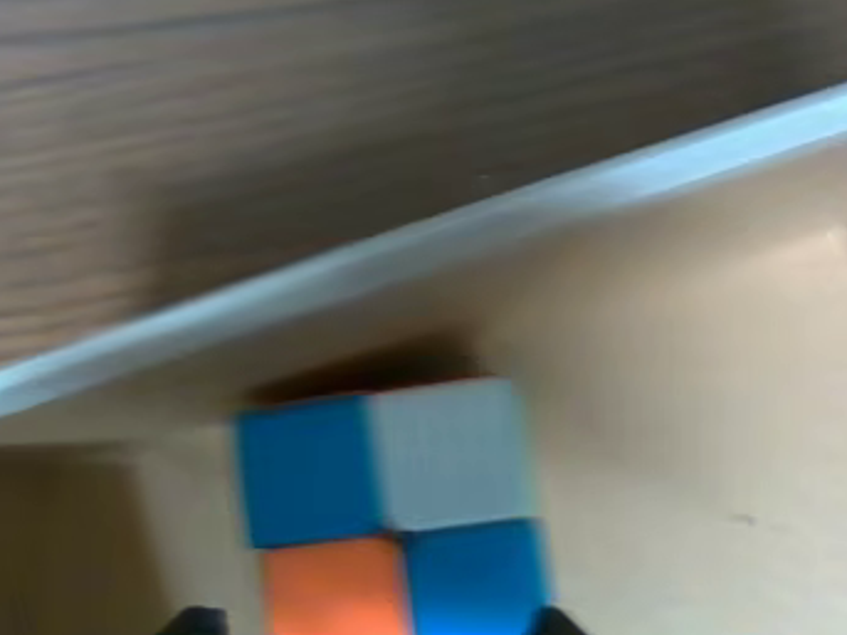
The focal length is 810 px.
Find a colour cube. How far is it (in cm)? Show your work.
Position in the image: (383, 475)
Edges: (264, 554), (531, 520)
Apparent size = √((531 − 264)² + (554 − 520)²) = 269 px
True size ≈ 4.6 cm
Distance = focal length × true size ÷ apparent size = 810 × 4.6 ÷ 269 = 13.9 cm
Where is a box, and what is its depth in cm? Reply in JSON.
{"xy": [801, 307], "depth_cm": 18.6}
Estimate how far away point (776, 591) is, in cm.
17.8
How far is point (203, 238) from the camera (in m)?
0.20
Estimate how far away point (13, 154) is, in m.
0.21
